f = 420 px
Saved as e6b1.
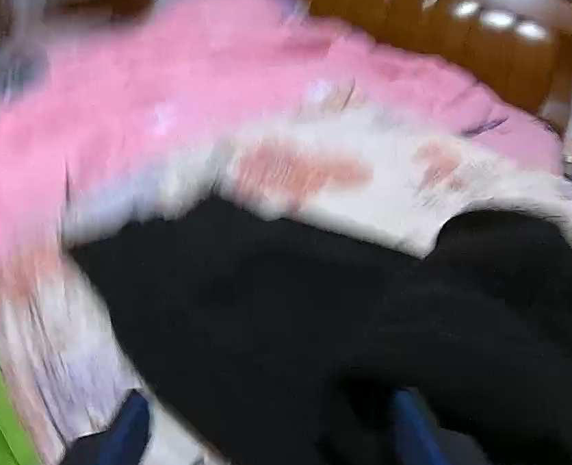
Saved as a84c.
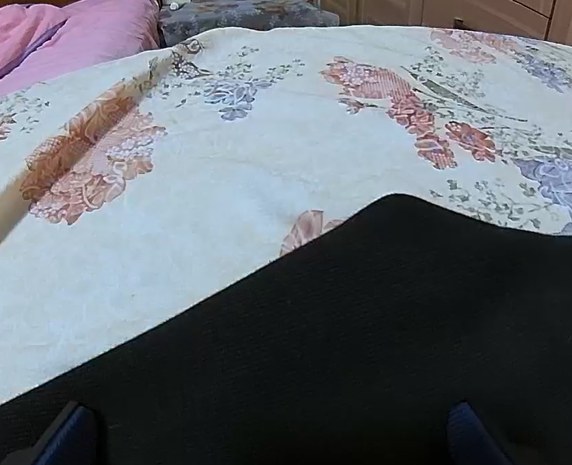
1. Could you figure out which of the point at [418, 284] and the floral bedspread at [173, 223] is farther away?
The floral bedspread at [173, 223]
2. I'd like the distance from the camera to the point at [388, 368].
108 millimetres
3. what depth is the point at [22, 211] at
193 millimetres
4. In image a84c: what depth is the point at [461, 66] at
298 millimetres
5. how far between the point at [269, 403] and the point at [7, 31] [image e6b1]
4122 millimetres
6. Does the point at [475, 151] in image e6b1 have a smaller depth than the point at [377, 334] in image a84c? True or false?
False
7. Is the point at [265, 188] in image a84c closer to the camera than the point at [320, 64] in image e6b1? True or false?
True
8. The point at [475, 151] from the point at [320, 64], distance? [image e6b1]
720 millimetres
